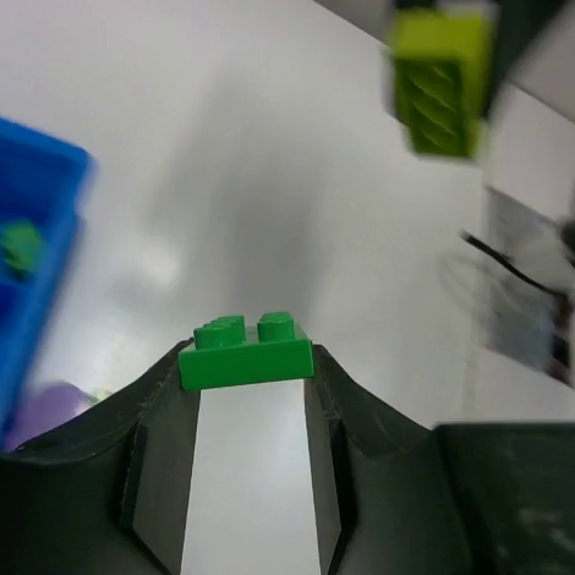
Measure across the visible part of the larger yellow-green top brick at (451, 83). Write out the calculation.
Real span ~ 3.5 cm
Endpoints: (395, 78), (484, 86)
Span in pixels = sqrt((484 - 395)**2 + (86 - 78)**2) = 89 px
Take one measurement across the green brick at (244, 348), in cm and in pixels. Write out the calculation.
Real span ~ 3.0 cm
Endpoints: (179, 356), (309, 342)
Span in pixels = sqrt((309 - 179)**2 + (356 - 342)**2) = 131 px
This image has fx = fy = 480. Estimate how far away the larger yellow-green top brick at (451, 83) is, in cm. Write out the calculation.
Depth = focal length * real span / span in pixels = 480 * 3.5 / 89 = 18.9 cm
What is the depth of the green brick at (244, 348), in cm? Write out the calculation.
Depth = focal length * real span / span in pixels = 480 * 3.0 / 131 = 11.0 cm
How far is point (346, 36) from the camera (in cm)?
55.1
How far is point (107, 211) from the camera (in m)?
0.369
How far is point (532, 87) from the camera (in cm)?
65.3
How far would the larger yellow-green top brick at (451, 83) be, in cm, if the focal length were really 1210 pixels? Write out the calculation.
Depth = focal length * real span / span in pixels = 1210 * 3.5 / 89 = 47.6 cm
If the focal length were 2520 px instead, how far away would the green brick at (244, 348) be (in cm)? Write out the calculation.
Depth = focal length * real span / span in pixels = 2520 * 3.0 / 131 = 57.7 cm
